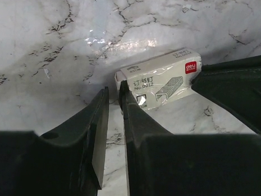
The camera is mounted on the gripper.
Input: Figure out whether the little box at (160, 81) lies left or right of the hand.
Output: My answer: right.
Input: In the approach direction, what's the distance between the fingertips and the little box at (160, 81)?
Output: 0.6 cm from the fingertips.
